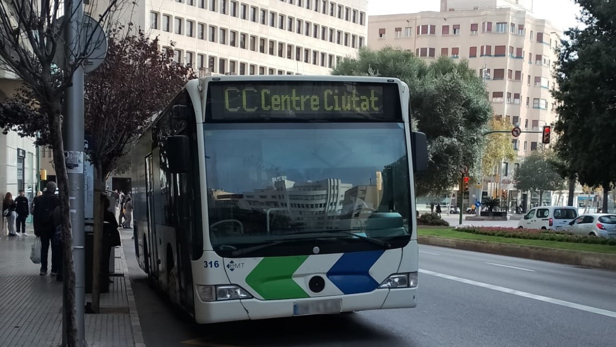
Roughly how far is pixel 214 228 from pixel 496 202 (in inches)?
2256

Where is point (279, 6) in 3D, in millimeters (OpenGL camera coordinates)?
(-3055, 17890, -76625)

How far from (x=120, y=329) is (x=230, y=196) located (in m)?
2.38

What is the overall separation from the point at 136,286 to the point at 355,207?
8.07 metres

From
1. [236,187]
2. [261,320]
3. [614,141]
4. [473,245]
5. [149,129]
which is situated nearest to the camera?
[236,187]

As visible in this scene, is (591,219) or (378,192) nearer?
(378,192)

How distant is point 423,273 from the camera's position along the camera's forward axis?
1574 centimetres

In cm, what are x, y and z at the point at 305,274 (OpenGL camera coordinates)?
(-3, -110, -780)

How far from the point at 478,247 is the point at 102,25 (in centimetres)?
2068

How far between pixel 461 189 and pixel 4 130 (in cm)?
2551

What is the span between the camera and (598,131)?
19406 mm

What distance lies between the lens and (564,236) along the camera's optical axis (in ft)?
84.3

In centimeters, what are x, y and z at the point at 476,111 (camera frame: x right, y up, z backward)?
(1007, 368, -4269)

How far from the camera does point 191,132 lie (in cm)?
787

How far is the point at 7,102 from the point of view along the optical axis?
628 inches

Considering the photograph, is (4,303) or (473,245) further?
(473,245)

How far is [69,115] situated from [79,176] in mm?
629

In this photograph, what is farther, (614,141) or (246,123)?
(614,141)

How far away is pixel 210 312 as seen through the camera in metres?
7.55

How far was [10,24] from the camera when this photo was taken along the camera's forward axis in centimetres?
639

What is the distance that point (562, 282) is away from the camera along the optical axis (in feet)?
46.9

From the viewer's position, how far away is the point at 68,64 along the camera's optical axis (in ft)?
21.5

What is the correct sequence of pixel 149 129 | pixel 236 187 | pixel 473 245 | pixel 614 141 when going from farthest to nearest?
1. pixel 473 245
2. pixel 614 141
3. pixel 149 129
4. pixel 236 187
